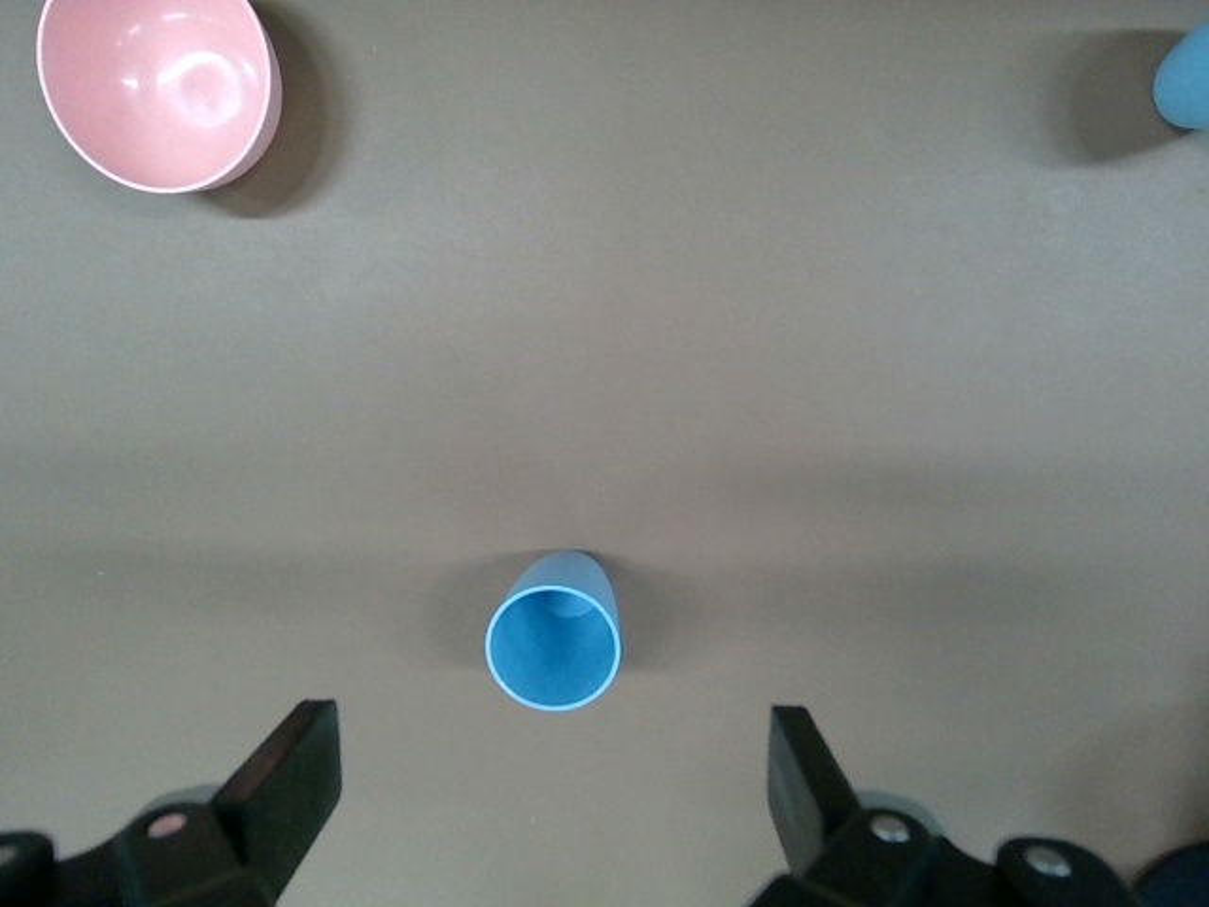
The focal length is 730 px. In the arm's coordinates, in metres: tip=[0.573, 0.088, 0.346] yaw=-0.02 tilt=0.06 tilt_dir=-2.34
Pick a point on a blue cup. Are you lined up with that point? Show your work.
Blue cup: pixel (556, 628)
Spot straight below the gripper: (609, 463)
Error right in the picture: about -0.037 m
Error up in the picture: about -0.112 m
Picture right, in the arm's axes = (cos(yaw), sin(yaw)) = (cos(-0.02), sin(-0.02)) = (1.000, -0.020)
Picture up, in the arm's axes = (-sin(yaw), cos(yaw)) = (0.020, 1.000)
Move = error right * picture right + error up * picture up = -0.037 * (1.000, -0.020) + (-0.112) * (0.020, 1.000) = (-0.039, -0.111) m
Goal = tip + move = (0.573, 0.088) + (-0.039, -0.111) = (0.534, -0.023) m
Length of the move = sqrt((-0.039)^2 + (-0.111)^2) = 0.118 m
Lined up (within 0.02 m)? 0.118 >= 0.02, so no
